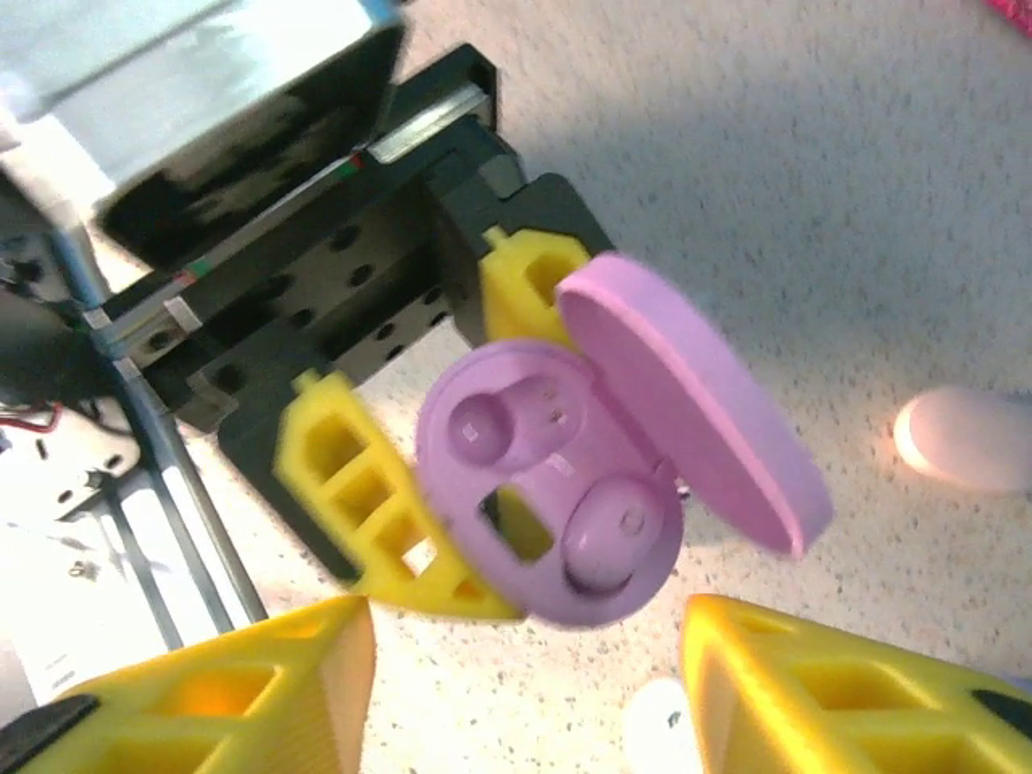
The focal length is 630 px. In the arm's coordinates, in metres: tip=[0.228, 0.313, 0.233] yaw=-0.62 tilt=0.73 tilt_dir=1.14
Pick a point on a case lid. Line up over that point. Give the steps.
Case lid: at (668, 366)
Spot straight below the gripper: (549, 613)
Error right in the picture ≈ 0.022 m
Error up in the picture ≈ 0.036 m
Picture right, in the arm's axes = (cos(yaw), sin(yaw)) = (cos(-0.62), sin(-0.62)) = (0.814, -0.581)
Picture up, in the arm's axes = (-sin(yaw), cos(yaw)) = (0.581, 0.814)
Move = error right × picture right + error up × picture up = 0.022 × (0.814, -0.581) + 0.036 × (0.581, 0.814) = (0.039, 0.017) m
New position = tip + move = (0.228, 0.313) + (0.039, 0.017) = (0.267, 0.330) m
Length of the move = √(0.039² + 0.017²) = 0.043 m
Lined up already (within 0.02 m)? 0.043 ≥ 0.02, so no
